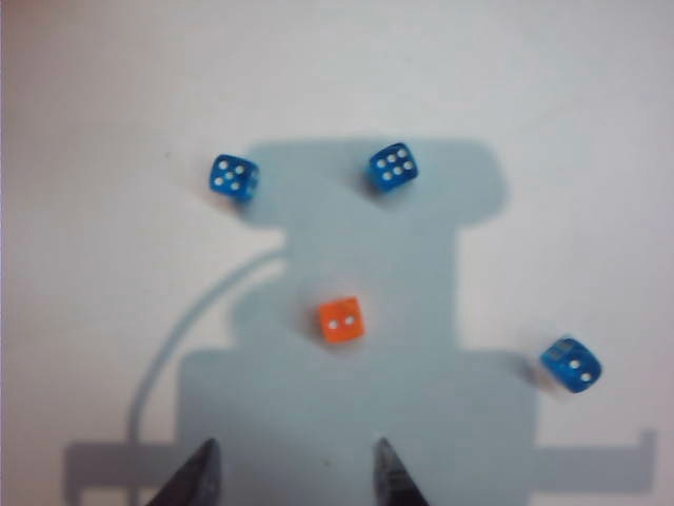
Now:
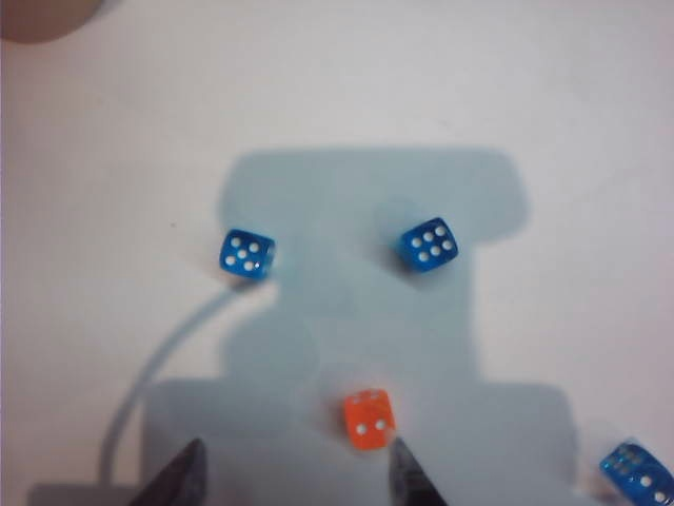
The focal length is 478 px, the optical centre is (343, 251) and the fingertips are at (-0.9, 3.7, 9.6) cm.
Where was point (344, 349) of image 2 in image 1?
[319, 261]
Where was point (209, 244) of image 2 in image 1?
[199, 169]
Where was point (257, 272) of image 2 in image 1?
[242, 192]
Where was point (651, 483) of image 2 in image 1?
[579, 365]
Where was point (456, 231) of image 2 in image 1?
[418, 157]
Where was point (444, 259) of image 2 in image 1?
[405, 178]
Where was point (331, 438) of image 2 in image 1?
[308, 338]
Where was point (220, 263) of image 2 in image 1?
[210, 184]
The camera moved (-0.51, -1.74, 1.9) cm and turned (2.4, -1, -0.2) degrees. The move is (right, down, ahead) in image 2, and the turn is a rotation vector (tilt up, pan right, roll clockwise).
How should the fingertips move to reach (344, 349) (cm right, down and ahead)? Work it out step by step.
In image 1: (319, 261)
Lens distortion: small
Corrected for the turn = (319, 261) rotated by (-2.4, 1, 0.2) degrees = (327, 281)
Shift in y = 281 - 349 = -68 px
Pixels from centre = 281 - 251 = 30 px
Depth = (focal length * move down - pixels from centre * move ahead) / shift = (478 * (-1.74) - 30 * 1.9) / (-68) = (-831.72 - 57) / (-68) = -888.72 / (-68) = 13.1 cm
Right of the camera = (x - centre x) * depth / focal length = (344 - 343) * 13.1 / 478 = 0.0 cm
Down from the camera = (y - centre y) * depth / focal length = (349 - 251) * 13.1 / 478 = 2.7 cm
Offset = (right, down, depth) - fingertips = (0.0, 2.7, 13.1) - (-0.9, 3.7, 9.6) = (0.9, -1.0, 3.5) cm
Between the fingers? no
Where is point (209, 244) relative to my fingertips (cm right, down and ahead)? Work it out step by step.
In image 1: (199, 169)
Lens distortion: small
Corrected for the turn = (199, 169) rotated by (-2.4, 1, 0.2) degrees = (209, 189)
Shift in y = 189 - 244 = -55 px
Pixels from centre = 189 - 251 = -62 px
Depth = (focal length * move down - pixels from centre * move ahead) / shift = (478 * (-1.74) - (-62) * 1.9) / (-55) = (-831.72 - (-117.8)) / (-55) = -713.92 / (-55) = 13.0 cm
Right of the camera = (x - centre x) * depth / focal length = (209 - 343) * 13.0 / 478 = -3.6 cm
Down from the camera = (y - centre y) * depth / focal length = (244 - 251) * 13.0 / 478 = -0.2 cm
Offset = (right, down, depth) - fingertips = (-3.6, -0.2, 13.0) - (-0.9, 3.7, 9.6) = (-2.7, -3.9, 3.4) cm
Between the fingers? no
